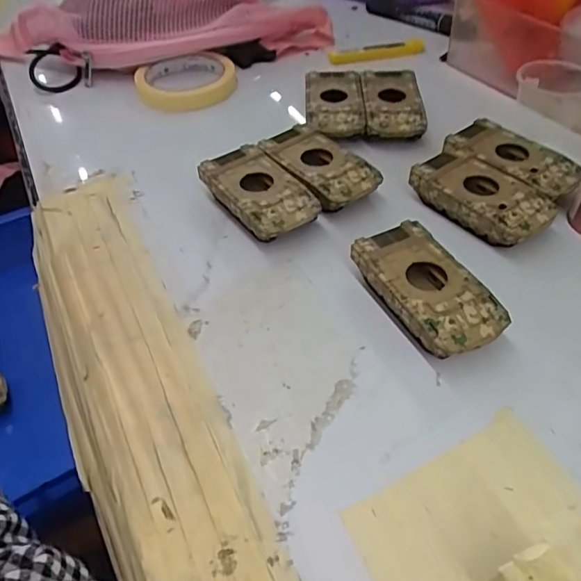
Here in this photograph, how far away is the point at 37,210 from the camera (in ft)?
1.35

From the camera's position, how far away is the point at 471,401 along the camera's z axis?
28.6cm

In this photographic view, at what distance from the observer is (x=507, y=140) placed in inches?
16.35

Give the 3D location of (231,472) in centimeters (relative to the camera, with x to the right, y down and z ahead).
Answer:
(-2.9, 8.9, 26.3)

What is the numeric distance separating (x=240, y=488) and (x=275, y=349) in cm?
8.5

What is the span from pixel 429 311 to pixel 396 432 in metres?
0.07

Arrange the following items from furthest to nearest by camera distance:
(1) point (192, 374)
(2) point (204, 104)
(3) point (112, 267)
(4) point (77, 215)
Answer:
(2) point (204, 104)
(4) point (77, 215)
(3) point (112, 267)
(1) point (192, 374)

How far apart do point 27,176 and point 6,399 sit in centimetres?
24.6

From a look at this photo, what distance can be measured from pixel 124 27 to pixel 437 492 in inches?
21.89

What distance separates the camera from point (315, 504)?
25.2 centimetres

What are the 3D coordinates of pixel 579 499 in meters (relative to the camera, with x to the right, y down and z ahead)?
(0.135, 0.097, 0.250)

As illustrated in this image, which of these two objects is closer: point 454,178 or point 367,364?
point 367,364

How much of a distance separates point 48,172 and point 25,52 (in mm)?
234

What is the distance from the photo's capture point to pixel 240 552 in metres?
0.24

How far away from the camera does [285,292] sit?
1.135 feet

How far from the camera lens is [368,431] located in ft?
0.90

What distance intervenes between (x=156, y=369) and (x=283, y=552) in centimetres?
11.9

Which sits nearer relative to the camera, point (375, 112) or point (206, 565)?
point (206, 565)

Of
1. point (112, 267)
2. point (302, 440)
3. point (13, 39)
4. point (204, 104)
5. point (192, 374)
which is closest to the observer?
point (302, 440)

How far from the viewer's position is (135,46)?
53.4cm

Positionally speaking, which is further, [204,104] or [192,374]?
[204,104]

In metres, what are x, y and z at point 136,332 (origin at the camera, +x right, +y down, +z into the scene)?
(-0.091, 0.025, 0.318)

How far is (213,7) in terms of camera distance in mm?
603
